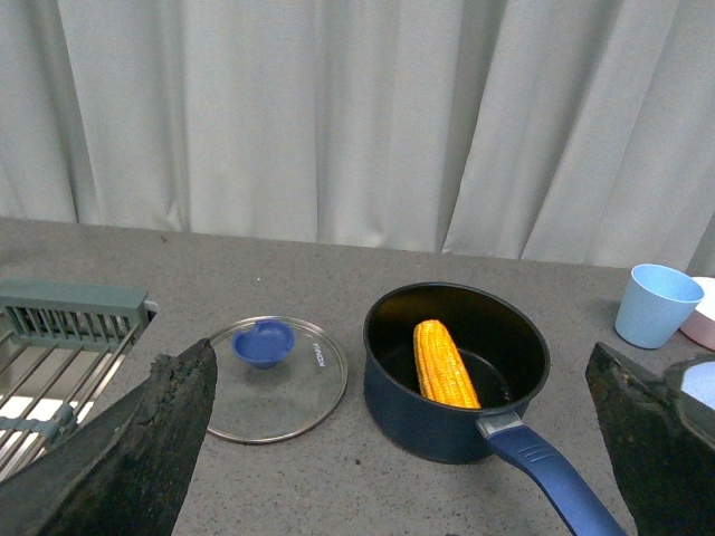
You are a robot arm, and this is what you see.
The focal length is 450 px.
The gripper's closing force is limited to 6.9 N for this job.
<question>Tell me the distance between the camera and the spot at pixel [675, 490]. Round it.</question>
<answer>0.07 m.</answer>
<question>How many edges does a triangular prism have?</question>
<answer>A triangular prism has nine edges.</answer>
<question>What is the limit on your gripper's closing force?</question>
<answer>My gripper's closing force is limited to 6.9 N.</answer>
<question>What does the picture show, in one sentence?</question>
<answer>It shows a gray tabletop with a dark pot holding a yellow corn cob, a lid, a green dish rack and some cups, with two dark gripper fingers in the foreground.</answer>
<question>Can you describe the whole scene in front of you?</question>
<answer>A gray speckled surface stands in front of pale curtains, with a dark blue pot holding a corn cob and a glass lid with a blue knob beside it. A green rack is at the left edge, and light blue and pink cups are at the right. Two dark gripper fingers reach in from the lower corners.</answer>
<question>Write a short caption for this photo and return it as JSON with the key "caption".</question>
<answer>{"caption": "A yellow corn cob in a dark blue pot on a gray tabletop"}</answer>
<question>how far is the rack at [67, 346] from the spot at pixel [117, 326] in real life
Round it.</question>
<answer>0.08 m.</answer>
